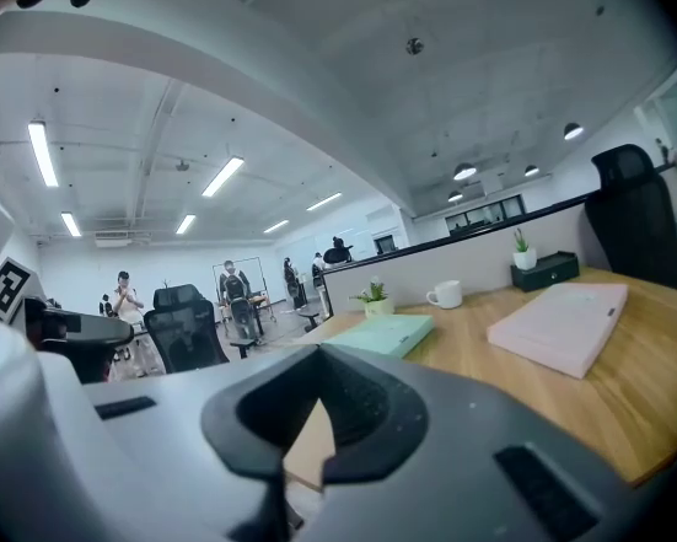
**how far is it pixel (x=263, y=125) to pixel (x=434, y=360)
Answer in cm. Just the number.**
365.2

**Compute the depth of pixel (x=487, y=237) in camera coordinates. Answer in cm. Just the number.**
66.4

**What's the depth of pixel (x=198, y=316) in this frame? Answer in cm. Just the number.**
116.6

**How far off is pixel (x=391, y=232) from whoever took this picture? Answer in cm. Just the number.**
509.9

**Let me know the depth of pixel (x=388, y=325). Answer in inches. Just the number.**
23.3

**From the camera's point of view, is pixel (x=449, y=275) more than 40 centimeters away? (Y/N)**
Y

